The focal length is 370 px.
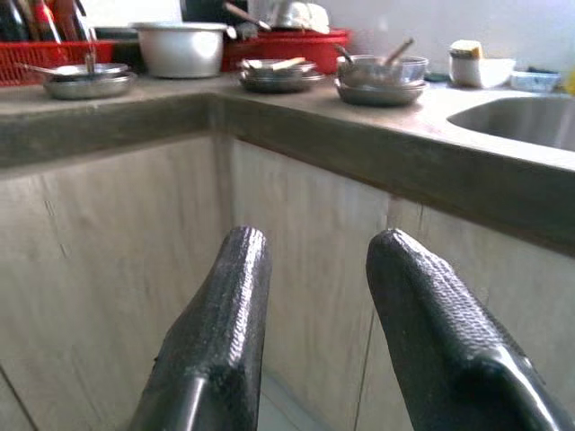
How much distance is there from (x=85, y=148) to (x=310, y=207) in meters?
0.401

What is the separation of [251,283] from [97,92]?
2.304ft

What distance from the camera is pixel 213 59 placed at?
3.043 feet

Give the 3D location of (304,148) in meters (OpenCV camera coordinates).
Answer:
(0.028, -0.103, 0.605)

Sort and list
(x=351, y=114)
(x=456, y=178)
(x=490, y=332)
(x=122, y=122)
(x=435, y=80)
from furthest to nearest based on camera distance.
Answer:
1. (x=435, y=80)
2. (x=122, y=122)
3. (x=351, y=114)
4. (x=456, y=178)
5. (x=490, y=332)

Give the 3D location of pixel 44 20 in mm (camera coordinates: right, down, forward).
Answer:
(-551, -432, 826)

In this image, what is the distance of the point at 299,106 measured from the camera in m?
0.615

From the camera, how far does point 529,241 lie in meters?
0.407

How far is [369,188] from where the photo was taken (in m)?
0.553

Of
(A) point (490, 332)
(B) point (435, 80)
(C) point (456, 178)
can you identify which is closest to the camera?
(A) point (490, 332)

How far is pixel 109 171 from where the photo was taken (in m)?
0.654

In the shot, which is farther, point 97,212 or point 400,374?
point 97,212

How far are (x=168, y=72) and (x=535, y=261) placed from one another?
2.810 feet

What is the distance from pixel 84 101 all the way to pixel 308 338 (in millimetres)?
651

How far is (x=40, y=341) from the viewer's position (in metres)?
0.677

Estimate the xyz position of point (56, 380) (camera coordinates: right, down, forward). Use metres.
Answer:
(-0.464, 0.341, 0.728)

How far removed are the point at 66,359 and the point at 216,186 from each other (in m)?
0.465

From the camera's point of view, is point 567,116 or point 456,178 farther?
point 567,116

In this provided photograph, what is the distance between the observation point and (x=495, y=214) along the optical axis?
41.7cm

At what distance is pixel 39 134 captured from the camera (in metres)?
0.562

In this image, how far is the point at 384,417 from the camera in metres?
0.715

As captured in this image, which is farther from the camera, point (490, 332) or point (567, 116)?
point (567, 116)

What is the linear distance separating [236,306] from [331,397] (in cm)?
87.9
